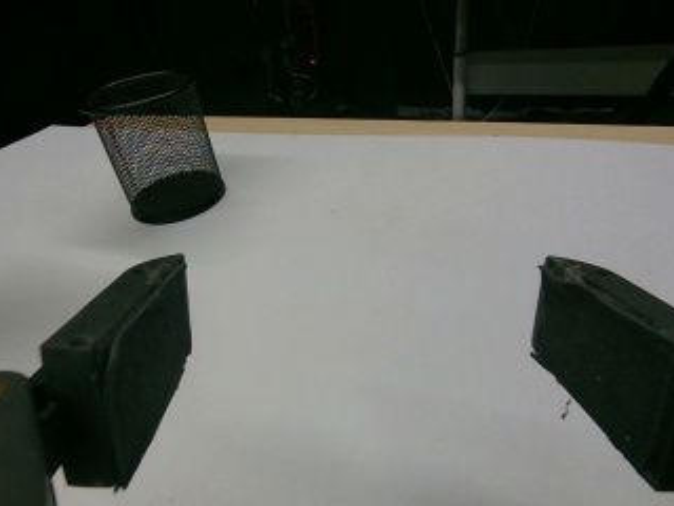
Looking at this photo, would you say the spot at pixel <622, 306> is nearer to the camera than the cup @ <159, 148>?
Yes
